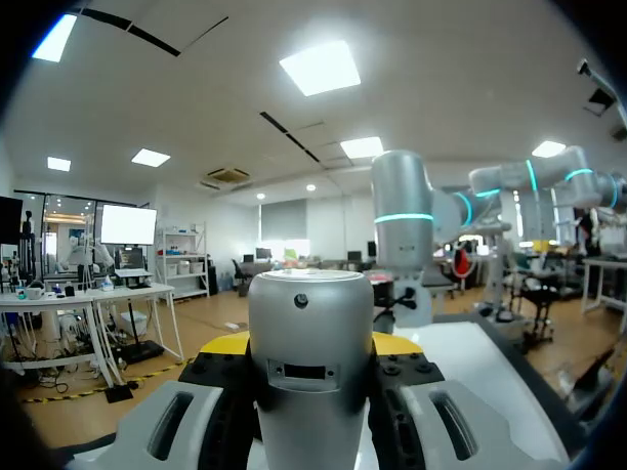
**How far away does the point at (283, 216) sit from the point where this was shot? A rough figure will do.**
563 centimeters

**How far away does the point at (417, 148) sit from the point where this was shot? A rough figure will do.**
315 centimeters

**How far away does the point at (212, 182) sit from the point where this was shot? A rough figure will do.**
433 centimeters

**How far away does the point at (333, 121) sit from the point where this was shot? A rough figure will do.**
252 centimeters

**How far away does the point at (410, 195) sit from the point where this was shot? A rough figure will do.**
30 centimeters

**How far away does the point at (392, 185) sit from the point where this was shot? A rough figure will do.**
31 centimeters

